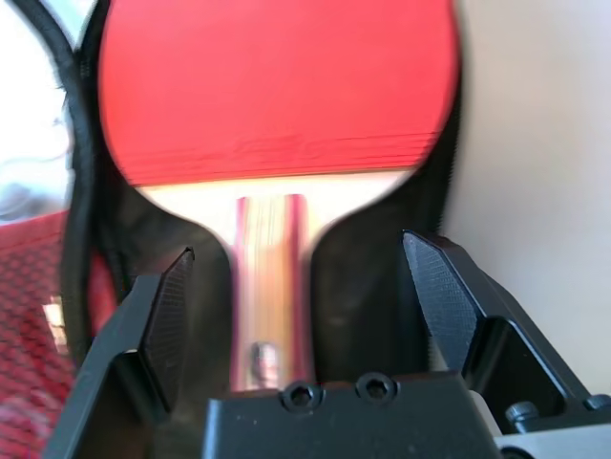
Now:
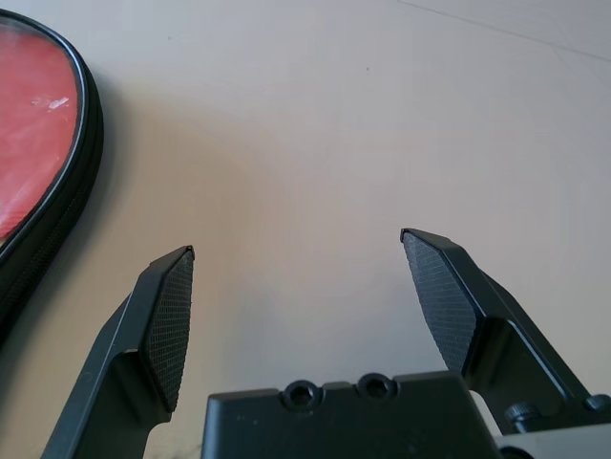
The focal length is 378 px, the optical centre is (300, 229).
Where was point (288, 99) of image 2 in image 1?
out of view
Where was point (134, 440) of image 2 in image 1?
on the gripper
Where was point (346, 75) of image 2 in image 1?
out of view
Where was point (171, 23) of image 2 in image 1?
out of view
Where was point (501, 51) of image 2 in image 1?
out of view
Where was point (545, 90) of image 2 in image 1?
out of view
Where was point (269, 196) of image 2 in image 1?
out of view
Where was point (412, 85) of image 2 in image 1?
out of view
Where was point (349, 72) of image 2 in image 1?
out of view
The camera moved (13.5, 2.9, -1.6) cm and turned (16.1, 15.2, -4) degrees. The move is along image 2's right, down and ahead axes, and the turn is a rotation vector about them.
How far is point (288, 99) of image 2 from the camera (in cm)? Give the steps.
Same point in image 1: out of view, so can't triangulate
Depth by eye ≈ 22.1 cm
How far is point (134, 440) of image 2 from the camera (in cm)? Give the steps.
Same point in image 1: it moves with the camera, so can't triangulate
Depth by eye ≈ 8.2 cm
